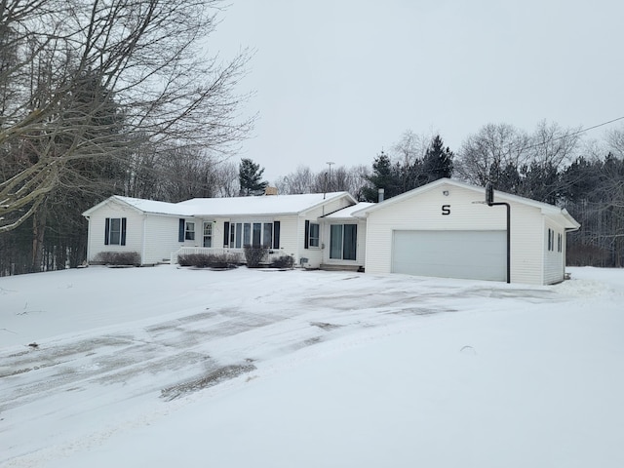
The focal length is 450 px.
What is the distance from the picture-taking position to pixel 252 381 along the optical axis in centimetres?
516

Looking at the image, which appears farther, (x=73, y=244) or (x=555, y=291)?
(x=73, y=244)

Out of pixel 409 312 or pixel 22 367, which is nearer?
pixel 22 367

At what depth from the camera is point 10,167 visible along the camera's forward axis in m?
11.0

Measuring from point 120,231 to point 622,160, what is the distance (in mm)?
39216

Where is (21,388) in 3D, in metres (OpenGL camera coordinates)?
(-3.45, -1.84, -5.36)

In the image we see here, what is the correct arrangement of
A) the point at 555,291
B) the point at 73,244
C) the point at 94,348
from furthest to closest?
the point at 73,244, the point at 555,291, the point at 94,348

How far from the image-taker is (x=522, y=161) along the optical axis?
137ft

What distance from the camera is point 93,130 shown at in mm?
8250

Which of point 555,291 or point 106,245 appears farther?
point 106,245

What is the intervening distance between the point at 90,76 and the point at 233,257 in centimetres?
1540

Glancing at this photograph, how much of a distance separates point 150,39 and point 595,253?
36.5 m

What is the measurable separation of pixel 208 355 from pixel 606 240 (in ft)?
124

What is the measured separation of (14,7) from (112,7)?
5.08ft

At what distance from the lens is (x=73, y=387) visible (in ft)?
17.5

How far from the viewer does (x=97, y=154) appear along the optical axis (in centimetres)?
799

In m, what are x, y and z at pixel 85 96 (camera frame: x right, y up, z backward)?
(-3.88, 2.36, -7.71)

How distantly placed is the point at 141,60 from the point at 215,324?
4.97 metres

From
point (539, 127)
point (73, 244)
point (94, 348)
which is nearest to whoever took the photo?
point (94, 348)

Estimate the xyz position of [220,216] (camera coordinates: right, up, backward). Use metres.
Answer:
(-4.84, 0.91, -23.95)

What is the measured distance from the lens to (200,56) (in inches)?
322

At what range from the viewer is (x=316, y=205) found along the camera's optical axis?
2231 centimetres

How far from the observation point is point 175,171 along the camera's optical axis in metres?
9.27
